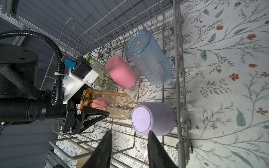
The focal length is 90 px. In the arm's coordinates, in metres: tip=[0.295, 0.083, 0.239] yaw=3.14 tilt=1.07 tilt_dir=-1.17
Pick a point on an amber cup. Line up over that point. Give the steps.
Amber cup: pixel (111, 105)
Spot straight below the gripper: (176, 133)
Error right in the picture ≈ -0.129 m
Error up in the picture ≈ 0.069 m
Picture right, in the arm's axes = (cos(yaw), sin(yaw)) = (cos(3.14), sin(3.14)) = (-1.000, 0.002)
Picture up, in the arm's axes = (-sin(yaw), cos(yaw)) = (-0.002, -1.000)
Move = error right * picture right + error up * picture up = -0.129 * (-1.000, 0.002) + 0.069 * (-0.002, -1.000) = (0.129, -0.069) m
Target = tip + move = (0.295, 0.083) + (0.129, -0.069) = (0.424, 0.014) m
Length of the move = sqrt(0.129^2 + (-0.069)^2) = 0.146 m
Already lined up (within 0.02 m)? 0.146 >= 0.02, so no
